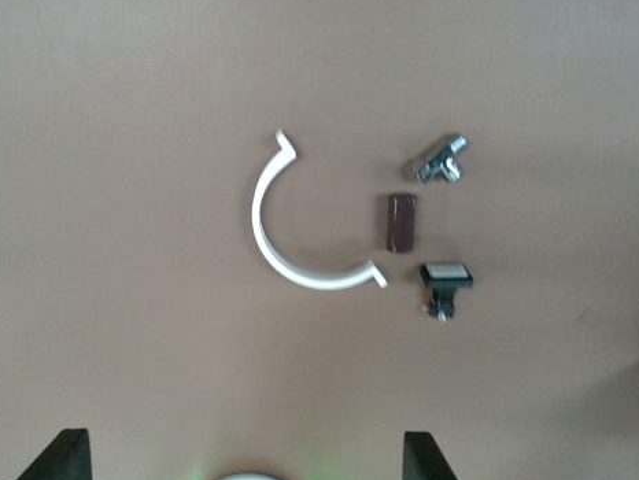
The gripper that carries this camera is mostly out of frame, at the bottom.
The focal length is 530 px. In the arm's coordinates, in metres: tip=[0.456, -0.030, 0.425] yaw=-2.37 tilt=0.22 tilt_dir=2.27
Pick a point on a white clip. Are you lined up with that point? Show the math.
White clip: at (259, 213)
Where the gripper would land: (276, 197)
Error right in the image ≈ -0.019 m
Error up in the image ≈ -0.017 m
Image right, in the arm's axes = (cos(yaw), sin(yaw)) = (cos(-2.37), sin(-2.37)) = (-0.717, -0.697)
Image up, in the arm's axes = (-sin(yaw), cos(yaw)) = (0.697, -0.717)
Move = error right × image right + error up × image up = -0.019 × (-0.717, -0.697) + (-0.017) × (0.697, -0.717) = (0.002, 0.025) m
New position = tip + move = (0.456, -0.030) + (0.002, 0.025) = (0.458, -0.005) m
Length of the move = √(0.002² + 0.025²) = 0.025 m
Lined up (within 0.02 m)? 0.025 ≥ 0.02, so no
